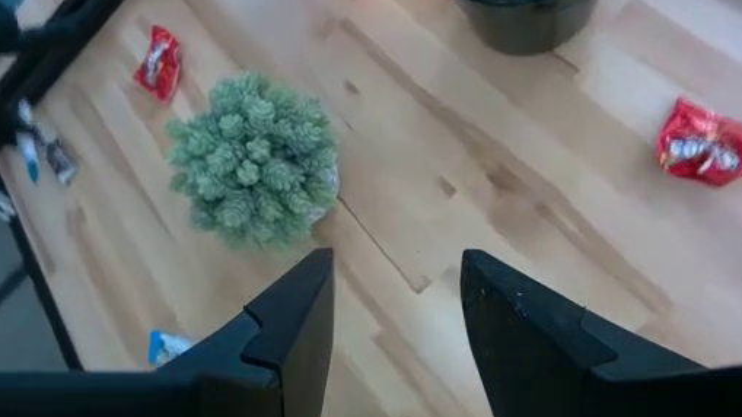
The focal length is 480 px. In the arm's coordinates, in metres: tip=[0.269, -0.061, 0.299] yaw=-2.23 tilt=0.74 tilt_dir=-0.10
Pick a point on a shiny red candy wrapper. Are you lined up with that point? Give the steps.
Shiny red candy wrapper: at (715, 149)
Going straight down, the gripper lands at: (544, 304)
Gap right in the picture ≈ 0.126 m
Gap up in the picture ≈ 0.107 m
Picture right, in the arm's axes = (cos(yaw), sin(yaw)) = (cos(-2.23), sin(-2.23)) = (-0.612, -0.790)
Picture up, in the arm's axes = (-sin(yaw), cos(yaw)) = (0.790, -0.612)
Move = gap right × picture right + gap up × picture up = 0.126 × (-0.612, -0.790) + 0.107 × (0.790, -0.612) = (0.007, -0.165) m
Goal = tip + move = (0.269, -0.061) + (0.007, -0.165) = (0.276, -0.226) m
Length of the move = √(0.007² + (-0.165)²) = 0.165 m
Lined up (within 0.02 m)? 0.165 ≥ 0.02, so no
